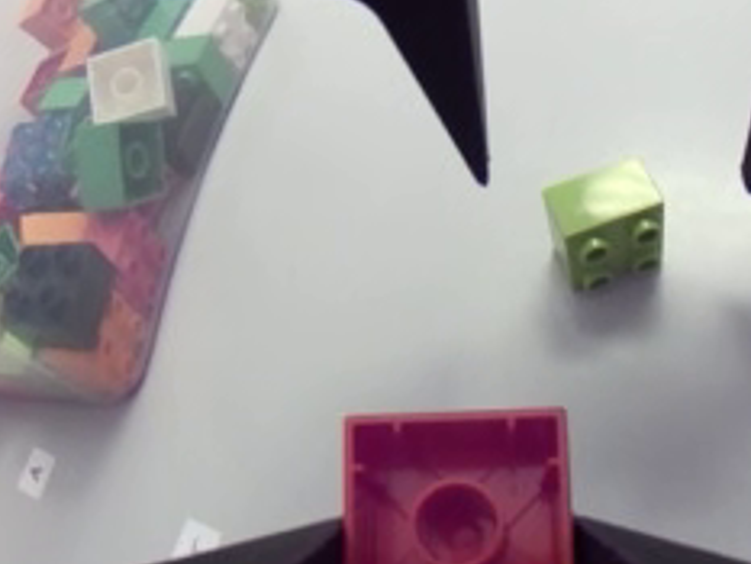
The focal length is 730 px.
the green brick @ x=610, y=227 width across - 1.3 inches
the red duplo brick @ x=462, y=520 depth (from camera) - 4.0 inches
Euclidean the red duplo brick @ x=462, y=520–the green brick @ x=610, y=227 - 4.9 inches
